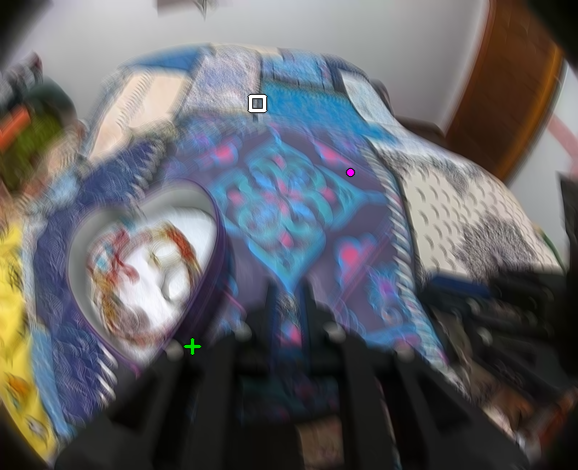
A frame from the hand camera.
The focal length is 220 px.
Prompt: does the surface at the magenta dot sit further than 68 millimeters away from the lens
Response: Yep

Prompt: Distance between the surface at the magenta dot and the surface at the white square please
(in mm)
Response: 332

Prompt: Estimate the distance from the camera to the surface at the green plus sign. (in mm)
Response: 69

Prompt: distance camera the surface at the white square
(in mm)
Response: 396

